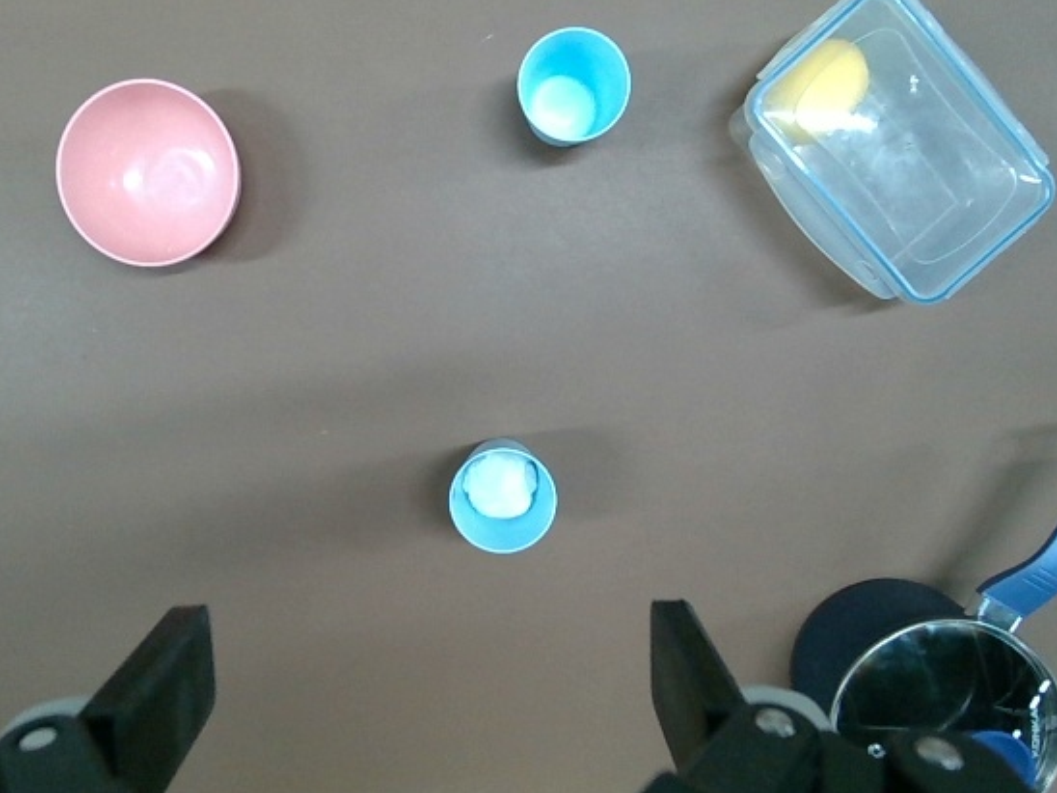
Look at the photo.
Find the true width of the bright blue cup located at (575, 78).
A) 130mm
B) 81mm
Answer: B) 81mm
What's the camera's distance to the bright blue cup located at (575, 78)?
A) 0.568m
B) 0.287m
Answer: A) 0.568m
